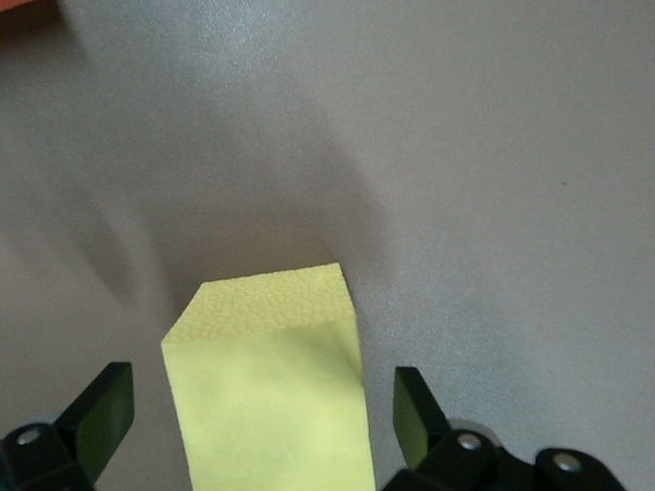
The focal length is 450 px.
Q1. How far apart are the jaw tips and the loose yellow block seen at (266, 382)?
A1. 3 cm.

